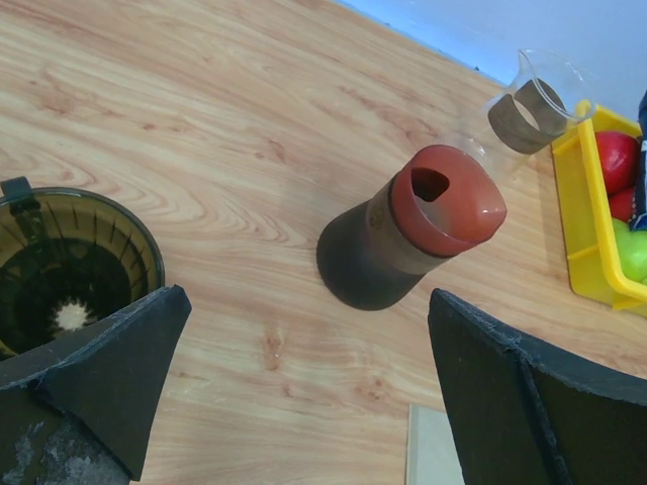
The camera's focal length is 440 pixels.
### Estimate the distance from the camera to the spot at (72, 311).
In camera coordinates, the spot at (72, 311) has a depth of 283mm.

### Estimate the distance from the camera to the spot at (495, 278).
In camera coordinates, the spot at (495, 278) has a depth of 449mm.

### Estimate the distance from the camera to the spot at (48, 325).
In camera coordinates, the spot at (48, 325) has a depth of 273mm.

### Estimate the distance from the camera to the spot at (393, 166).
In camera coordinates, the spot at (393, 166) has a depth of 454mm.

